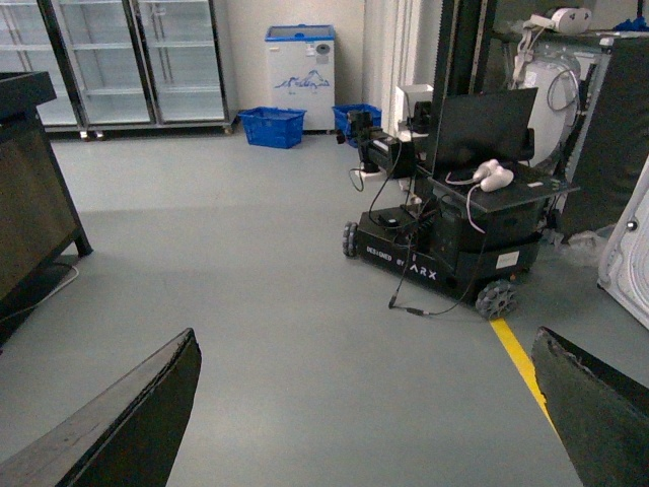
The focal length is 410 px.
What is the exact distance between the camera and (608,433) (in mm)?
76

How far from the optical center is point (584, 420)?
0.267 feet

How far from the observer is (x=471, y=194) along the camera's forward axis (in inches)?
43.06

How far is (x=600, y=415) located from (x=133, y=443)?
0.088m

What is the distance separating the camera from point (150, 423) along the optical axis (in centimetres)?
7.7

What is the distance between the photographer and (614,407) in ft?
0.243

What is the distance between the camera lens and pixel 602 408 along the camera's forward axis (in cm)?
7.7

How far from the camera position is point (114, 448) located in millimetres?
68

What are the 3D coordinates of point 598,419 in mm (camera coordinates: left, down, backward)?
(-53, 33, -78)

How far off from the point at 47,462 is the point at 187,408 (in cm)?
3.3

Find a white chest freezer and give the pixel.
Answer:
[301, 61]

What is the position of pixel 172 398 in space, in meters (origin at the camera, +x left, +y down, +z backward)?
(0.032, 0.032, -0.085)

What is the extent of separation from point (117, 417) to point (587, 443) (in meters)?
0.091

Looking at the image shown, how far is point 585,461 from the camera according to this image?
0.270ft
